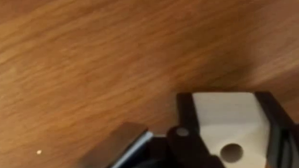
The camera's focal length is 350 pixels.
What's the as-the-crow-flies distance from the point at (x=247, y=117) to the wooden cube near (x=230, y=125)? 1.2 centimetres.
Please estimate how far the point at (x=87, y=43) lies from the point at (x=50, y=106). 4.4 centimetres.
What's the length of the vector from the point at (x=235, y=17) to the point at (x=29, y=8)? 9.9 centimetres.
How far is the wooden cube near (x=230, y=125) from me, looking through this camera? 13.3 centimetres.
